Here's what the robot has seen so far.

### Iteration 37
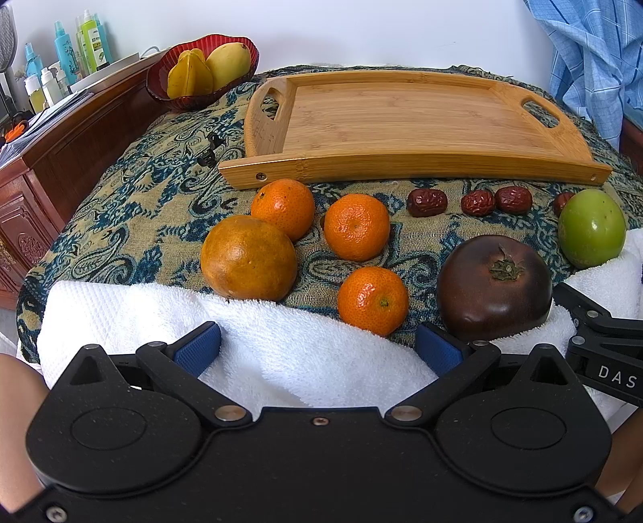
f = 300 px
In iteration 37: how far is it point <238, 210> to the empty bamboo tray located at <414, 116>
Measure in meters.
Point <238, 210> and the empty bamboo tray located at <414, 116> are 0.207 metres apart.
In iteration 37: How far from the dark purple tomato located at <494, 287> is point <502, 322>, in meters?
Between point <502, 322> and the dark purple tomato located at <494, 287>, the distance is 0.017 metres.

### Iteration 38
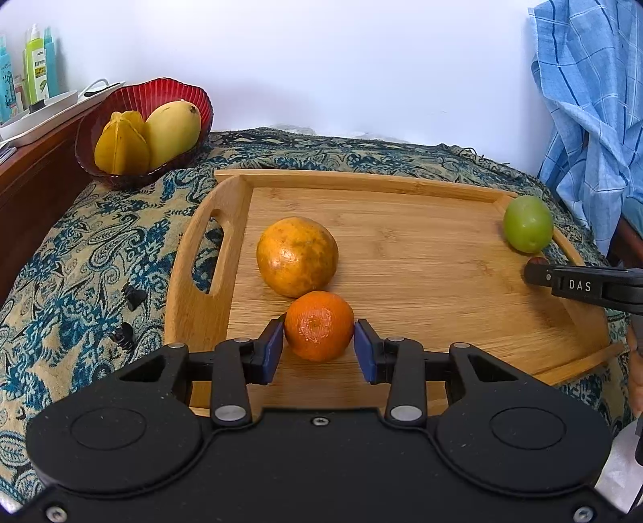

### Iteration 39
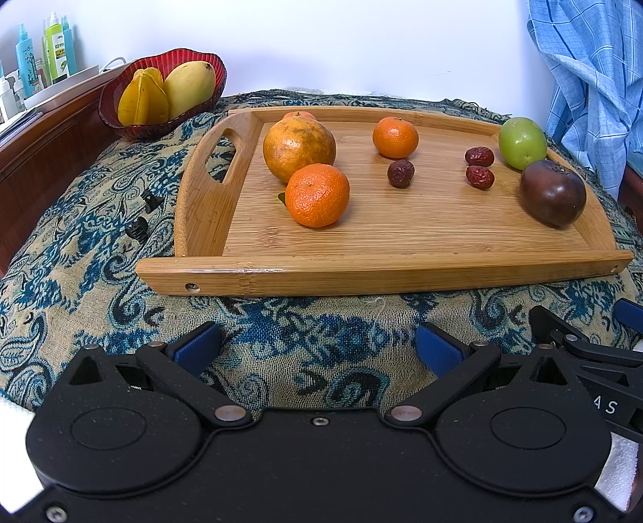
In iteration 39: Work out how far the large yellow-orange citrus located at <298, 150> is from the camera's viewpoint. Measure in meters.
From where the picture was taken, the large yellow-orange citrus located at <298, 150> is about 0.192 metres away.
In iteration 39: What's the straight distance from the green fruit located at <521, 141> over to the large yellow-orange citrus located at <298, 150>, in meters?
A string stretched from the green fruit located at <521, 141> to the large yellow-orange citrus located at <298, 150> would measure 0.228 metres.
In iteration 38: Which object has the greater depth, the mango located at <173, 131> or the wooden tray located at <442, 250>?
In terms of distance to the camera, between the mango located at <173, 131> and the wooden tray located at <442, 250> the larger belongs to the mango.
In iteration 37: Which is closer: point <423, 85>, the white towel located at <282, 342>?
Between point <423, 85> and the white towel located at <282, 342>, the one that comes first in depth is the white towel located at <282, 342>.
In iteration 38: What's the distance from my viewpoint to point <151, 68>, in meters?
Measured from the camera, point <151, 68> is 0.452 metres away.
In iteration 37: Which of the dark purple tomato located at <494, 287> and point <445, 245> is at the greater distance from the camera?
Between the dark purple tomato located at <494, 287> and point <445, 245>, the more distant from the lens is point <445, 245>.
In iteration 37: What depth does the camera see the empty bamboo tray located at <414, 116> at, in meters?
Seen from the camera, the empty bamboo tray located at <414, 116> lies at a depth of 0.284 metres.
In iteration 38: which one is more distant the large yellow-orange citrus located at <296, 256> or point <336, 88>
Of the pair the large yellow-orange citrus located at <296, 256> and point <336, 88>, the one farther out is point <336, 88>.
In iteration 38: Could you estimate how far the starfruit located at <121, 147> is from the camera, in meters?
The camera is separated from the starfruit located at <121, 147> by 0.274 metres.
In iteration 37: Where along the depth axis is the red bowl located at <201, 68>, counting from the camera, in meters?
The red bowl located at <201, 68> has a depth from the camera of 0.378 metres.
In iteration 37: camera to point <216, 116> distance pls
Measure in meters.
The range from the camera to point <216, 116> is 0.347 metres.
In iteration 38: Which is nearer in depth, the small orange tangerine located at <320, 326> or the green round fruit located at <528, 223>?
Of the two, the small orange tangerine located at <320, 326> and the green round fruit located at <528, 223>, the one nearest the camera is the small orange tangerine.
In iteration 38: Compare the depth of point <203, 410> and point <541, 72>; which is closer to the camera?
Of point <541, 72> and point <203, 410>, the one nearer the lens is point <203, 410>.
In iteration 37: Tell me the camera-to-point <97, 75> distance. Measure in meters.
The distance from the camera to point <97, 75> is 0.363 metres.
